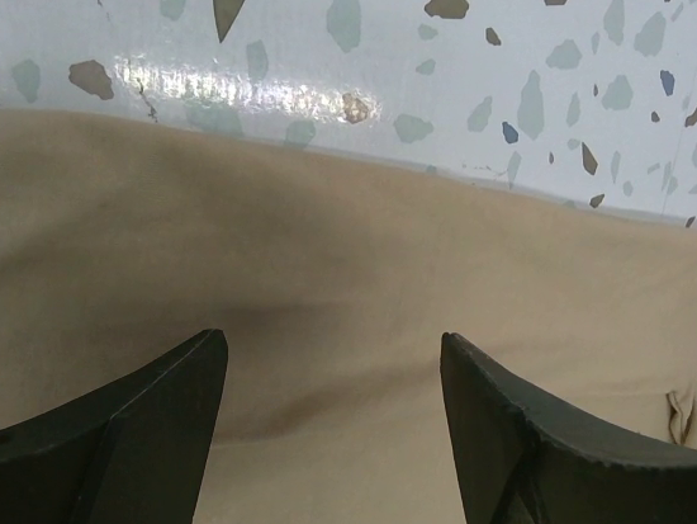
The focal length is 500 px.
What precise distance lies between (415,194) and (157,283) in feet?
0.314

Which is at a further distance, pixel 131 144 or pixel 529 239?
pixel 529 239

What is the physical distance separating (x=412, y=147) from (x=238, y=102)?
65 mm

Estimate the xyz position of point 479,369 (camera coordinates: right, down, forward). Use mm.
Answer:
(29, 24, 108)

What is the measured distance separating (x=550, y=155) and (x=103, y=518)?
20.7 centimetres

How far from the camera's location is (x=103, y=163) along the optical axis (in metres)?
0.133

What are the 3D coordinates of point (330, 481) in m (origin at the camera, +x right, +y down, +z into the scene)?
(-0.007, 0.089, 0.201)

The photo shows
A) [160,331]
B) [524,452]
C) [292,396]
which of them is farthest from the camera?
[292,396]

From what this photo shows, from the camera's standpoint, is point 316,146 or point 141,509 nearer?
point 141,509

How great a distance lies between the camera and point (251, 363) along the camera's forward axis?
6.70 inches

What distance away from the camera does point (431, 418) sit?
21.9 cm

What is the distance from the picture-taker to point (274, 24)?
14.7 cm

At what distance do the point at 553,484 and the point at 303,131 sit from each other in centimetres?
12.5

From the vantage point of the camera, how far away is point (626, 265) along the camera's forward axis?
10.23 inches

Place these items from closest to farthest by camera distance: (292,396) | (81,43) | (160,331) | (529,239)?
(81,43)
(160,331)
(292,396)
(529,239)

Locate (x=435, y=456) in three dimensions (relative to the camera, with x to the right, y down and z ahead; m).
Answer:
(0.040, 0.089, 0.227)

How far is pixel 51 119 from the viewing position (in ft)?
0.413

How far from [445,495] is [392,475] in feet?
0.130

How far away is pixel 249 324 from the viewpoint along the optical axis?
0.546 ft

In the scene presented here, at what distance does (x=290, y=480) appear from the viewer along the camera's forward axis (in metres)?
0.191

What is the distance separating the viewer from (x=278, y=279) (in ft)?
0.549

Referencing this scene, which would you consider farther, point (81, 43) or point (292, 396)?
point (292, 396)
